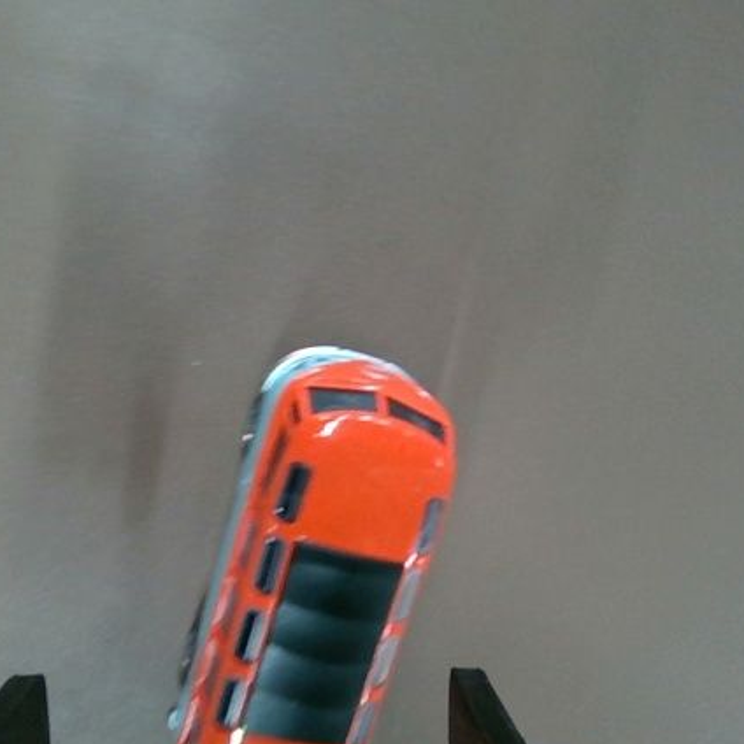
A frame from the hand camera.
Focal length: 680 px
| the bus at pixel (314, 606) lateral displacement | Right: 1.5 cm. |
